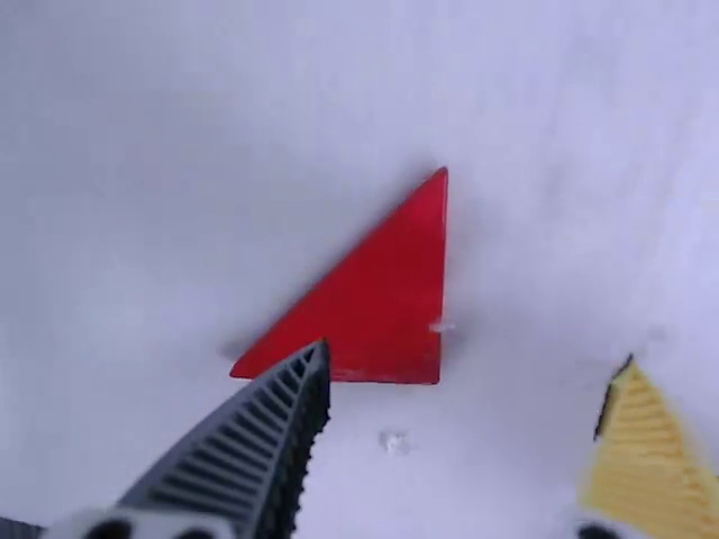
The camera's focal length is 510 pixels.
From the camera's viewpoint, the farther of the point at x=292, y=144 and the point at x=542, y=481 is the point at x=542, y=481.
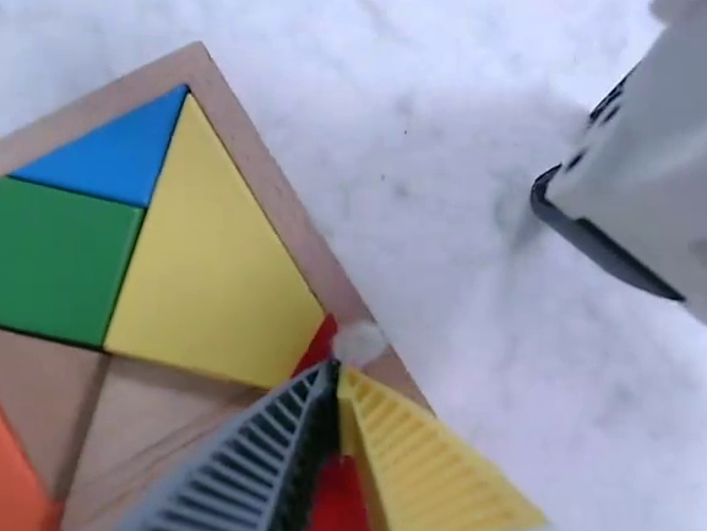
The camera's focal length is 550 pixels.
From the camera's viewpoint, the farther of the point at x=369, y=420 and the point at x=254, y=328 is the point at x=254, y=328.
